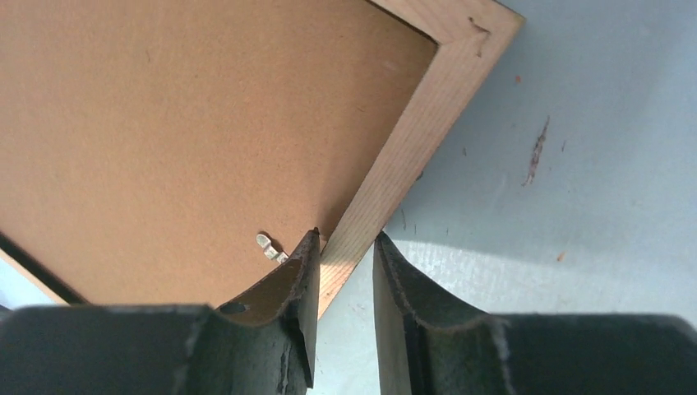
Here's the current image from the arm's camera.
### gripper pushed 0.08 meters where it points... still short of the plain brown backing board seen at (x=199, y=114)? Yes or no?
No.

### How much lateral travel brings the tool tip in line with the plain brown backing board? A rough figure will do.
The lateral shift required before the jaws line up with the plain brown backing board is 0.07 meters to the left.

